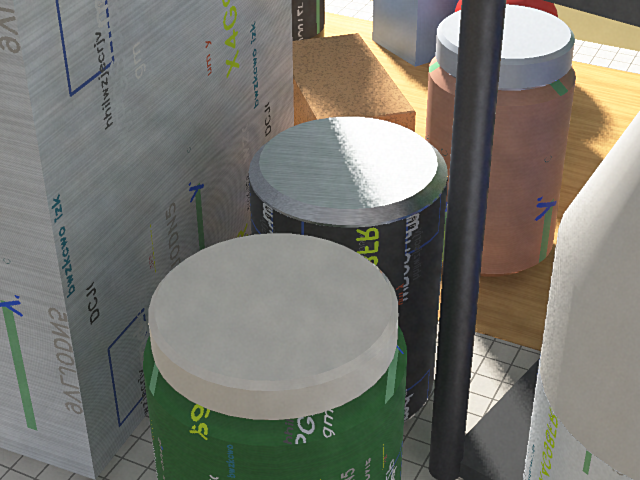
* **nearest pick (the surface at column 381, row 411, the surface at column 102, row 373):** surface at column 381, row 411
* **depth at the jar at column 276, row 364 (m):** 0.32
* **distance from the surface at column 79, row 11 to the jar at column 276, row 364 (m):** 0.13
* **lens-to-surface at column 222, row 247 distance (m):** 0.37
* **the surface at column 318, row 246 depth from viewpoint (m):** 0.37
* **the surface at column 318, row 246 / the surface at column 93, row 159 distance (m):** 0.08
